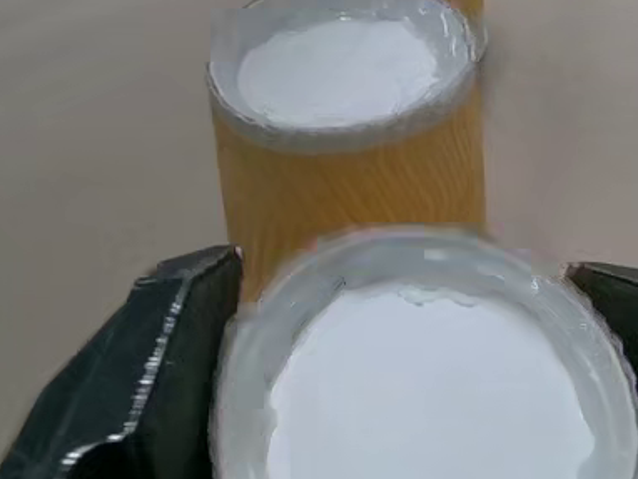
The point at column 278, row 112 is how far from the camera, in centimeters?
Approximately 12.0 cm.
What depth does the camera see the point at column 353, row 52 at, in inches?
Somewhere near 5.2 in.
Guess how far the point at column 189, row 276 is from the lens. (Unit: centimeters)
The camera is 8.6 cm from the point at column 189, row 276.
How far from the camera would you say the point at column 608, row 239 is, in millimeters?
Looks like 192 mm.
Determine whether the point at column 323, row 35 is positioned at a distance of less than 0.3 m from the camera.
yep
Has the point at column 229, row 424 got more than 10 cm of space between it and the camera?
nope
